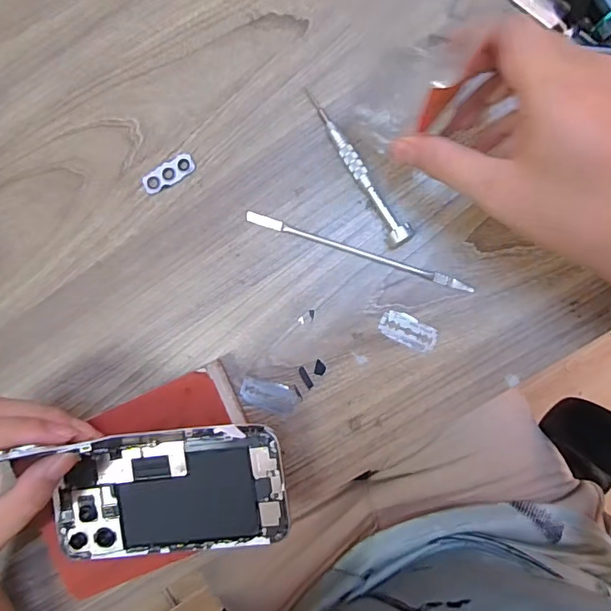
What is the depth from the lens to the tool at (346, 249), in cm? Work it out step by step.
Opposite edges: (246, 215), (474, 289)
Real span across the view ≈ 17.3 cm
Apparent span = √((474 − 246)² + (289 − 215)²) = 240 px
Focal length ≈ 480 px
Distance from the camera = focal length × real span / apparent span = 480 × 17.3 / 240 = 34.6 cm
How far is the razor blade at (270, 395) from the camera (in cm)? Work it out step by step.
Opposite edges: (239, 389), (298, 404)
Real span across the view ≈ 4.6 cm
Apparent span = √((298 − 239)² + (404 − 389)²) = 61 px
Distance from the camera = focal length × real span / apparent span = 480 × 4.6 / 61 = 36.2 cm
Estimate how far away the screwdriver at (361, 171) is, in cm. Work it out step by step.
Opposite edges: (307, 88), (397, 247)
Real span across the view ≈ 12.9 cm
Apparent span = √((397 − 307)² + (247 − 88)²) = 183 px
Distance from the camera = focal length × real span / apparent span = 480 × 12.9 / 183 = 33.8 cm
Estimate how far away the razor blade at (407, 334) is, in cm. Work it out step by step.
Opposite edges: (381, 317), (435, 345)
Real span across the view ≈ 4.4 cm
Apparent span = √((435 − 381)² + (345 − 317)²) = 61 px
Distance from the camera = focal length × real span / apparent span = 480 × 4.4 / 61 = 34.6 cm
